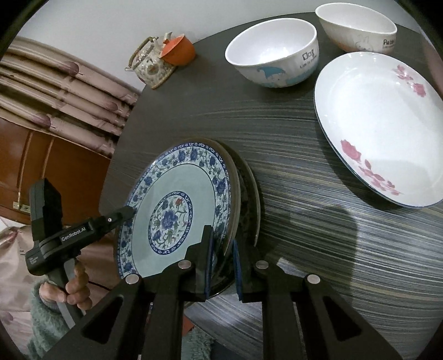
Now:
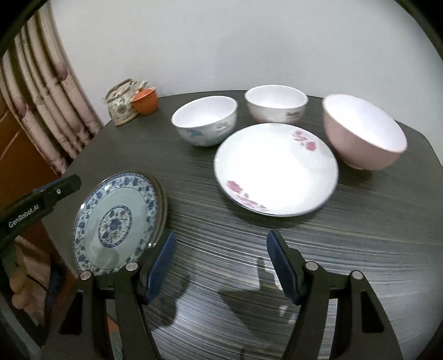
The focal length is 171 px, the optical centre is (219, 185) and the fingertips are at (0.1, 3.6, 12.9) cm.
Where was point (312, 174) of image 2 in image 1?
[429, 132]
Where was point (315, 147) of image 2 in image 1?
[424, 92]
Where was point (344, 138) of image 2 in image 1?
out of view
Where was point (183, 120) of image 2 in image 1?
[245, 56]
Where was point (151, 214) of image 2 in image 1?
[221, 202]
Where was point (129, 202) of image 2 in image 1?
[188, 186]
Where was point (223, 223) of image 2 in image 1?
[334, 206]
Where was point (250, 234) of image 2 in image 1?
[378, 225]
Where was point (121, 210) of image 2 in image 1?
[177, 199]
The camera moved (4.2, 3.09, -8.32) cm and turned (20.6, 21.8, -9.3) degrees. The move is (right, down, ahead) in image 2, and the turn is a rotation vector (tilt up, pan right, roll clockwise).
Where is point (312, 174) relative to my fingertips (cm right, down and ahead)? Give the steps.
Same point in image 1: (429, 132)
Lens distortion: too large to triangulate
Depth by eye ≈ 21.8 cm
Right of the camera ≈ 13.3 cm
Down from the camera ≈ -1.6 cm
Offset = (right, down, depth) − fingertips = (13.3, -1.6, 21.8) − (0.1, 3.6, 12.9) = (13.2, -5.2, 8.9) cm
Would the fingertips close on that exact spot? no
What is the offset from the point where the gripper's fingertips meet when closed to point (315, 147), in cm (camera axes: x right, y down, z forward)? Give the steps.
Same point in image 1: (424, 92)
Lens distortion: too large to triangulate
Depth by eye ≈ 22.9 cm
Right of the camera ≈ 14.8 cm
Down from the camera ≈ -5.8 cm
Offset = (right, down, depth) − fingertips = (14.8, -5.8, 22.9) − (0.1, 3.6, 12.9) = (14.7, -9.4, 10.0) cm
Would the fingertips close on that exact spot? no
